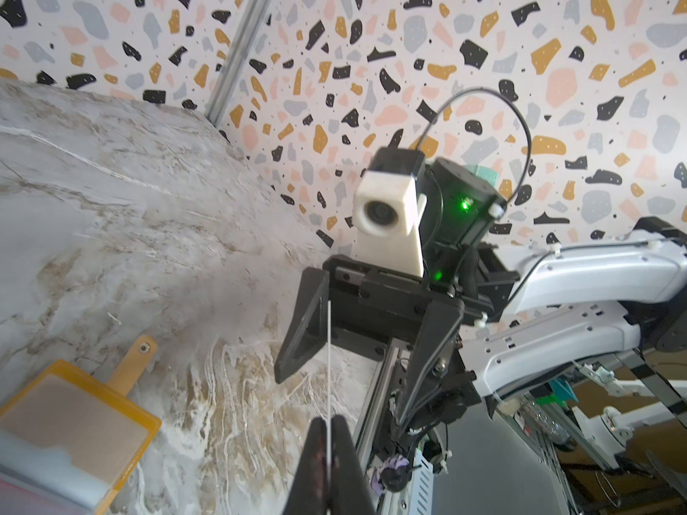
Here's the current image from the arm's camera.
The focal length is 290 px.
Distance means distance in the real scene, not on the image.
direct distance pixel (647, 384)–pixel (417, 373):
78 cm
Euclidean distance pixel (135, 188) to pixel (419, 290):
45 cm
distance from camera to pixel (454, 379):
41 cm
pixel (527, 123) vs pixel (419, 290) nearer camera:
pixel (419, 290)
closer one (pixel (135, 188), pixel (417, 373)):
pixel (417, 373)
